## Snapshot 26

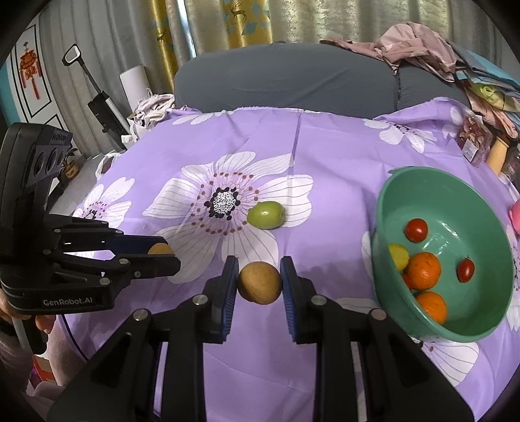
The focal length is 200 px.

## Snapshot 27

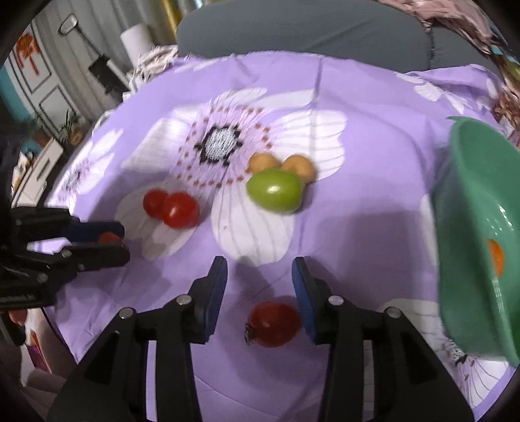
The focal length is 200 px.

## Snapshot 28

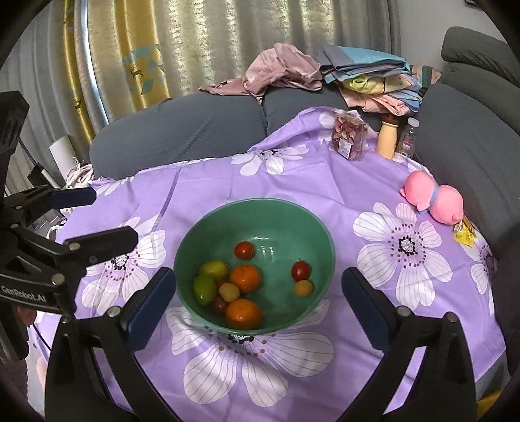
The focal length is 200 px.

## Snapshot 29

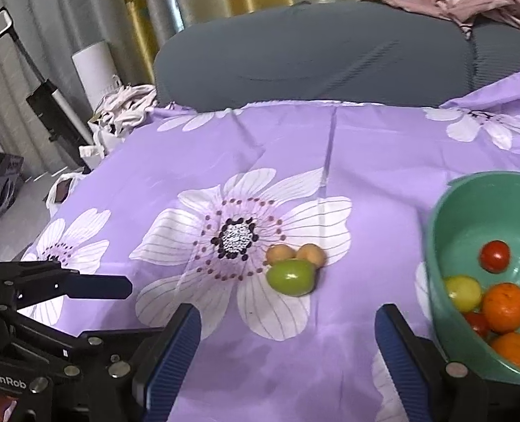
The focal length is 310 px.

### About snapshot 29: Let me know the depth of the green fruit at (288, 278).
25.5 cm

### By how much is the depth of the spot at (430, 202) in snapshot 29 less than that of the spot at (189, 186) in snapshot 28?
19.6 cm

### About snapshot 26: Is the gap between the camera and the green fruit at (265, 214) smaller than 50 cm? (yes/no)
yes

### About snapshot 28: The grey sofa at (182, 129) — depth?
59.7 cm

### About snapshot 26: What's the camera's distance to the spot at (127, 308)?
17.8 cm

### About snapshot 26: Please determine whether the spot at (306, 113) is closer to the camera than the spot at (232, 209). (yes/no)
no

